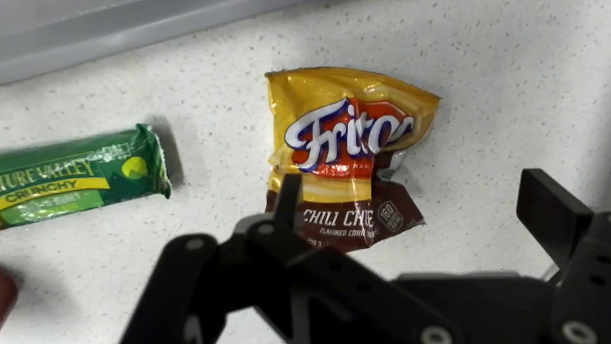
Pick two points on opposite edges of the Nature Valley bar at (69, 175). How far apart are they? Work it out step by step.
Real span: about 4.2 cm
Edges: (63, 142), (77, 211)
Span in pixels = sqrt((77 - 63)^2 + (211 - 142)^2) = 70 px
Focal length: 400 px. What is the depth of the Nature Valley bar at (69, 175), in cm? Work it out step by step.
Depth = focal length * real span / span in pixels = 400 * 4.2 / 70 = 24.0 cm
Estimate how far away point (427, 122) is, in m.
0.28
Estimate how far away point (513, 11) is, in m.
0.26
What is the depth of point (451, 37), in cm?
26.2
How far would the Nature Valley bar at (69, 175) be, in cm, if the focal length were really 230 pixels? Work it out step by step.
Depth = focal length * real span / span in pixels = 230 * 4.2 / 70 = 13.8 cm
